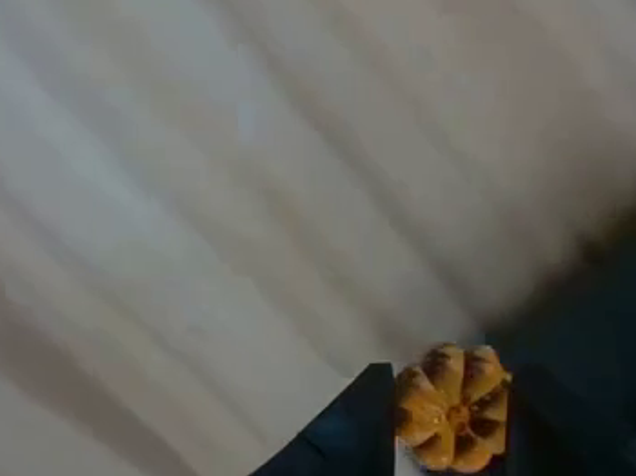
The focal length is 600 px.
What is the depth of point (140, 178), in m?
0.196
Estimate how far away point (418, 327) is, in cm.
22.0
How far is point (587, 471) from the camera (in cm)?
6.7
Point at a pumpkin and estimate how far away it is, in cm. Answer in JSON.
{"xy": [449, 389], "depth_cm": 10.3}
